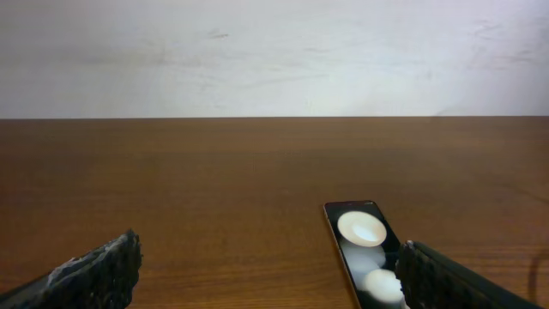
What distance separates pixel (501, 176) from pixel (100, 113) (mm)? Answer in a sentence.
Pixel (100, 113) lies at a distance from pixel (501, 176) of about 750 mm.
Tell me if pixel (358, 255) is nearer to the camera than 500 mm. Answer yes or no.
Yes
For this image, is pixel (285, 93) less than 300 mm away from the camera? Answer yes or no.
No
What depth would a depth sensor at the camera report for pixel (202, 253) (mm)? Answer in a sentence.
In this image, the depth of pixel (202, 253) is roughly 296 mm.
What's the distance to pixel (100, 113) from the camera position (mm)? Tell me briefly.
By my estimate, pixel (100, 113) is 577 mm from the camera.
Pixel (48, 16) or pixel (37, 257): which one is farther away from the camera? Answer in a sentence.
As for pixel (48, 16) and pixel (37, 257), the farther away is pixel (48, 16).
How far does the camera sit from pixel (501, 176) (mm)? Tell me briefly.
The picture puts pixel (501, 176) at a depth of 444 mm.
